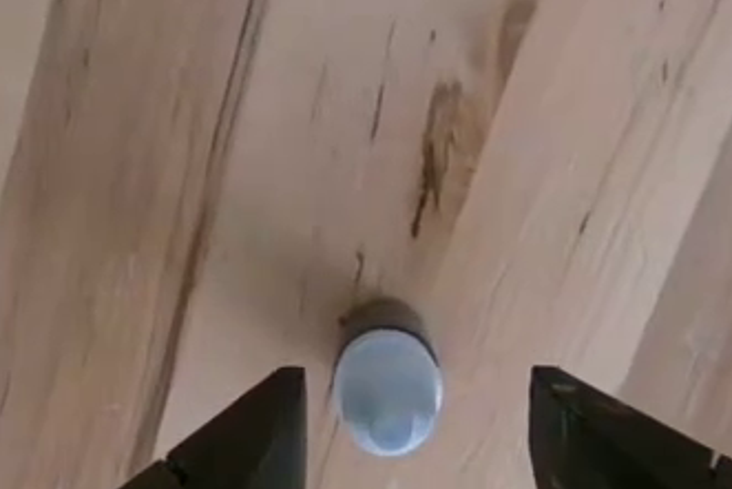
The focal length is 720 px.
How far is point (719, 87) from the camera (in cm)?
13.8
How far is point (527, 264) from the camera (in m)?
0.14
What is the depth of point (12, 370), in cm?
14.8
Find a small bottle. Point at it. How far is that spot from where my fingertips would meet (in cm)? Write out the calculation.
Where the fingertips would meet: pixel (422, 393), depth ≈ 10.9 cm
Small bottle: pixel (385, 394), depth ≈ 11.4 cm
Ahead = object depth - fingertip depth = 11.4 - 10.9 = 0.5 cm
Right of the fingertips ≈ -0.5 cm
Down from the fingertips ≈ 0.1 cm
Straight-line distance = √(ahead² + right² + down²) = √(0.5² + (-0.5)² + 0.1²) = 0.7 cm
